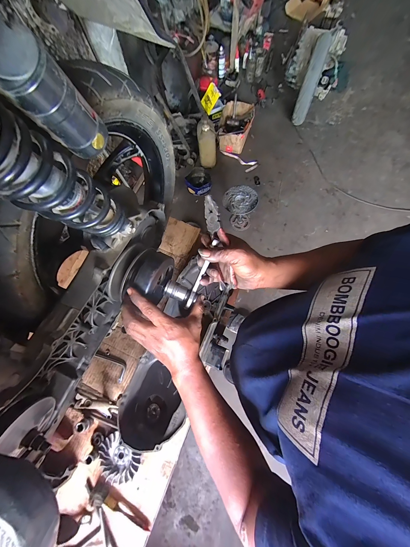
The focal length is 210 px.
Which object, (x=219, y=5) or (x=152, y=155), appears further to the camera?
(x=219, y=5)

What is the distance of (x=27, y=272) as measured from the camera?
0.28m

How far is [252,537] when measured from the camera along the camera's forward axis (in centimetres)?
25.4

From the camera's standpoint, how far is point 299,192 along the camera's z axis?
1.58m

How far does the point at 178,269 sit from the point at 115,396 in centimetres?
39.4

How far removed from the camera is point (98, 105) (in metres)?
0.27

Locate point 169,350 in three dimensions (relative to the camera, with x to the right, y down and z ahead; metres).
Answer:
(-0.059, 0.126, 0.348)

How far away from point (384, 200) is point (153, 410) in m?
1.94

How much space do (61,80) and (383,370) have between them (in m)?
0.35

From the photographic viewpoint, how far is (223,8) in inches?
62.33

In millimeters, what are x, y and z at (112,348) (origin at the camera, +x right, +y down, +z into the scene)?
(-271, 220, 622)

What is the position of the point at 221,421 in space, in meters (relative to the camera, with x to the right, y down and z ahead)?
(0.026, 0.228, 0.329)

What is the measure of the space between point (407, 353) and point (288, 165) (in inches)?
70.38

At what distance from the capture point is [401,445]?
0.492ft

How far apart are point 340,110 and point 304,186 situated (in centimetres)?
82.3

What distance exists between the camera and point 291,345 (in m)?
0.28

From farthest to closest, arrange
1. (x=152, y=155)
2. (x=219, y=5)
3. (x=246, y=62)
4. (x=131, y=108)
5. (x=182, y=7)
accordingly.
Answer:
(x=246, y=62), (x=219, y=5), (x=182, y=7), (x=152, y=155), (x=131, y=108)

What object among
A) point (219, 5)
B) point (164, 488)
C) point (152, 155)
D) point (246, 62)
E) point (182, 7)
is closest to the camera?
point (152, 155)

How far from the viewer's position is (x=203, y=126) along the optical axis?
4.559 ft

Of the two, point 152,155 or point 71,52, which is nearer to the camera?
point 152,155

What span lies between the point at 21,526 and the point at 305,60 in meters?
2.39

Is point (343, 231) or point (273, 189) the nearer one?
point (343, 231)

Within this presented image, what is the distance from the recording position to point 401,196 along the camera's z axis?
5.021 ft
